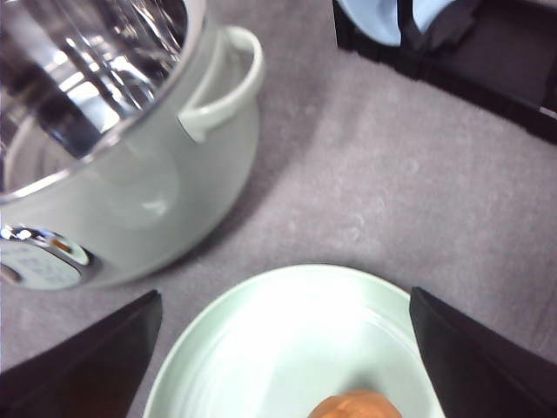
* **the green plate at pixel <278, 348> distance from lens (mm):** 263
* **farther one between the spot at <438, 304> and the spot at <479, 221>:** spot at <479, 221>
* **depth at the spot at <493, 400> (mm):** 84
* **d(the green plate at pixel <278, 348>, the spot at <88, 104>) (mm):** 282
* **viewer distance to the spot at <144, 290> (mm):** 309
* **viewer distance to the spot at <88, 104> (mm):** 369
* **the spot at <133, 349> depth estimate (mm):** 104
